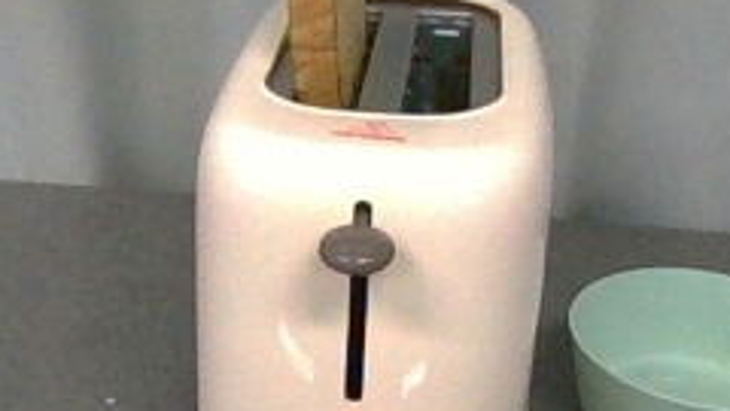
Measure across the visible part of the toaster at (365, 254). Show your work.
Actual span ≈ 12.1 cm
Edges: (195, 242), (541, 268)
Span in the image = √((541 − 195)² + (268 − 242)²) = 347 px
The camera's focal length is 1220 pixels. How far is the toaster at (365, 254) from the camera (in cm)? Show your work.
Depth = focal length × actual span ÷ span in the image = 1220 × 12.1 ÷ 347 = 42.5 cm
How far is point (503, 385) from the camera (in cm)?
44.2
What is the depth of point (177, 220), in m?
0.73
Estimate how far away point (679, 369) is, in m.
0.59
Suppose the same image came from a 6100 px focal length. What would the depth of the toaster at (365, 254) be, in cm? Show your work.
Depth = focal length × actual span ÷ span in the image = 6100 × 12.1 ÷ 347 = 212.7 cm
